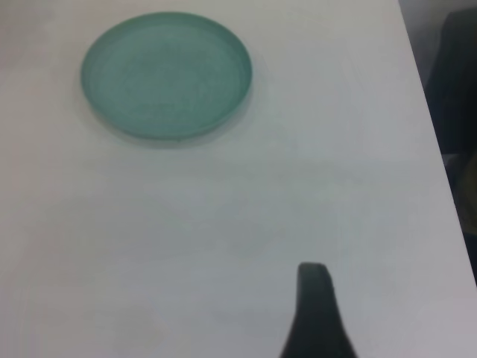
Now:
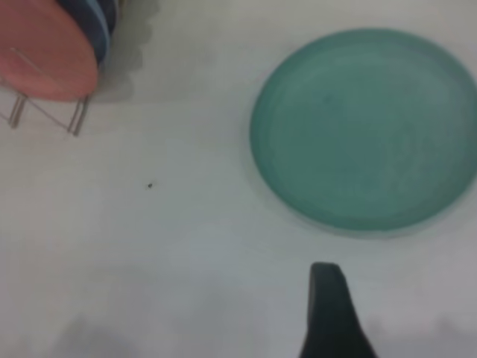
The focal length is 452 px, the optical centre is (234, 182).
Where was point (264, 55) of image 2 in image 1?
[95, 36]
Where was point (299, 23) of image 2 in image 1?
[122, 16]
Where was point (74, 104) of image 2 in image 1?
out of view
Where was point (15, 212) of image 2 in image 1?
out of view
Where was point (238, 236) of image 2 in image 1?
[82, 158]
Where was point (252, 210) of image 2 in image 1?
[93, 140]
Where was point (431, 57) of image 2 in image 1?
[218, 36]
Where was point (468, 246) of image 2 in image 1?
[251, 145]
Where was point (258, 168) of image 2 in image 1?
[96, 107]
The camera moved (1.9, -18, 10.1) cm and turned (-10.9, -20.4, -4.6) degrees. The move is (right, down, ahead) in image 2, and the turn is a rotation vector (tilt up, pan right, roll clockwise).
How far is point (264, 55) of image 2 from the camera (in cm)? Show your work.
In image 1: (95, 36)
Lens distortion: small
With the camera's turn undone = (95, 36) rotated by (10.9, 20.4, 4.6) degrees = (272, -64)
Shift in y = -64 - 55 = -119 px
Pixels from centre = -64 - 182 = -246 px
Depth = (focal length * move down - pixels from centre * move ahead) / shift = (452 * (-18) - (-246) * 10.1) / (-119) = (-8136 - (-2484.6)) / (-119) = -5651.4 / (-119) = 47.5 cm
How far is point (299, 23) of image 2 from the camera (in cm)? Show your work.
In image 1: (122, 16)
Lens distortion: small
With the camera's turn undone = (122, 16) rotated by (10.9, 20.4, 4.6) degrees = (301, -89)
Shift in y = -89 - 23 = -112 px
Pixels from centre = -89 - 182 = -271 px
Depth = (focal length * move down - pixels from centre * move ahead) / shift = (452 * (-18) - (-271) * 10.1) / (-112) = (-8136 - (-2737.1)) / (-112) = -5398.9 / (-112) = 48.2 cm
